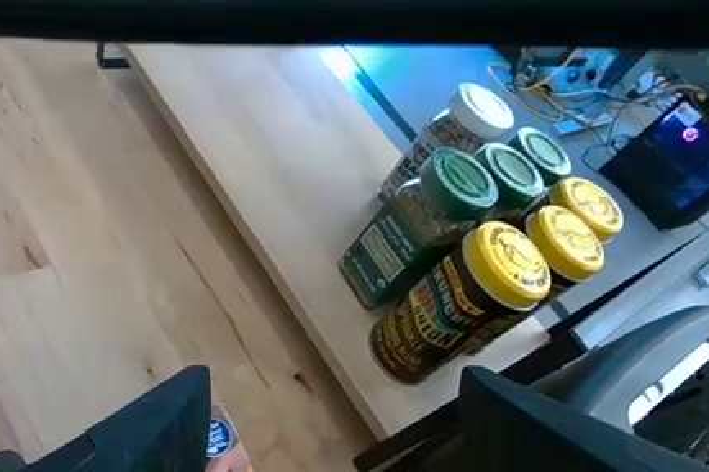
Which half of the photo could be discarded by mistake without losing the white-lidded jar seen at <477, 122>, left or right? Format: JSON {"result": "left"}
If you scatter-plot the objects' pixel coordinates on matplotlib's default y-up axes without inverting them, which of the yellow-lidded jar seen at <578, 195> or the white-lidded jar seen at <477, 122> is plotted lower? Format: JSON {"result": "the white-lidded jar"}
